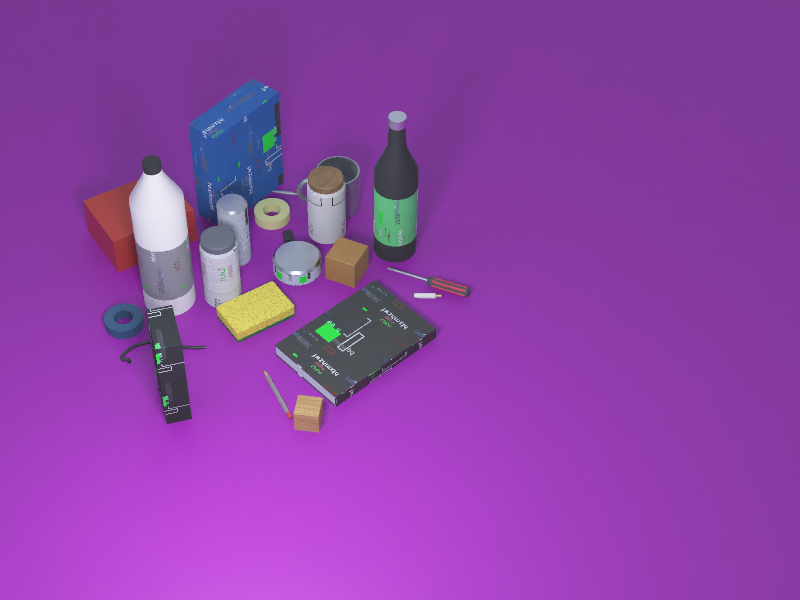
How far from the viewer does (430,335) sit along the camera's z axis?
2478mm

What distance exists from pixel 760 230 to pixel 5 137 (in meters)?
1.436

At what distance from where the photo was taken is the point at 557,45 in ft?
10.071

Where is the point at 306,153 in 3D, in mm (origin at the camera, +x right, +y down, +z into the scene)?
(-179, -280, 2819)

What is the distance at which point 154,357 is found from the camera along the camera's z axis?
2313 mm

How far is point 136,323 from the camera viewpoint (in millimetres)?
2482

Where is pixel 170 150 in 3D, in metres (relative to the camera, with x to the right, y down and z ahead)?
(-0.438, -0.286, 2.819)

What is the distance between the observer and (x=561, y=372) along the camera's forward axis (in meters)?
2.447

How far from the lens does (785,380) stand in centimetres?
244.4

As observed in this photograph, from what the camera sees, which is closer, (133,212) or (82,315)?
(133,212)

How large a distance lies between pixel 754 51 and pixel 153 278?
1.386 m

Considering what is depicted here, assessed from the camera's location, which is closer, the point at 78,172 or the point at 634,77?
the point at 78,172

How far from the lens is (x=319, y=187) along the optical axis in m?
2.550

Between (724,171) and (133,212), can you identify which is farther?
(724,171)

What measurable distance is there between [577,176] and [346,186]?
0.457 metres

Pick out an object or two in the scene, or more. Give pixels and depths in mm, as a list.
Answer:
- box (169, 364): 2259 mm

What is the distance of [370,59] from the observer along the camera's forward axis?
119.13 inches

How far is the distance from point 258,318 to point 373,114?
607 millimetres
